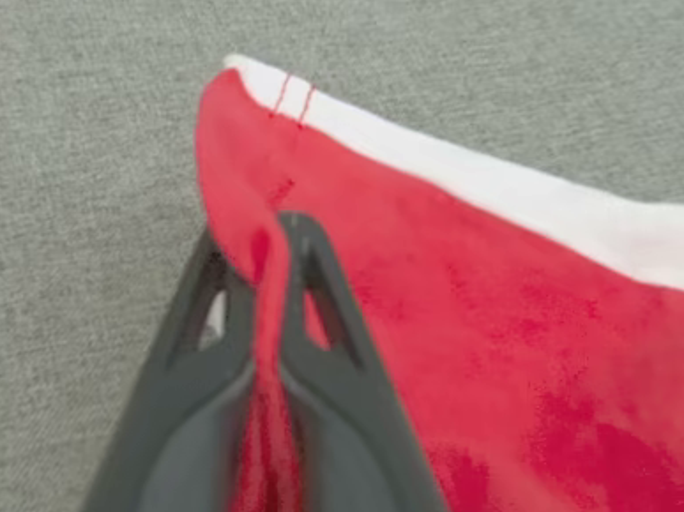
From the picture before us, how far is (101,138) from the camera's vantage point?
0.188 metres

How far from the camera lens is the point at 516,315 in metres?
0.168

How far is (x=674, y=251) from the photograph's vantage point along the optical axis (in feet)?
0.648

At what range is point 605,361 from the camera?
16.9cm

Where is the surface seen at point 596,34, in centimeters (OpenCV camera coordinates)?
(6.9, -6.1, 24.3)

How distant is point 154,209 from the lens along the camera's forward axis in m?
0.180

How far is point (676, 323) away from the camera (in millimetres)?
183

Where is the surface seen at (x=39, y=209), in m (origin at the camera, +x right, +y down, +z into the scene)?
(-0.063, -0.010, 0.174)

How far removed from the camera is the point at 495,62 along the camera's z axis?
0.746 ft

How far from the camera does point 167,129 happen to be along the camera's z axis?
0.632 ft

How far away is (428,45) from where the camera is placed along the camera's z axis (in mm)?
226

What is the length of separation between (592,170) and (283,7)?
0.087 meters

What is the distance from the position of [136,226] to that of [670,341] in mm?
108

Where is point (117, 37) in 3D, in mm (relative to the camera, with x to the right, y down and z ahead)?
(-55, -54, 206)
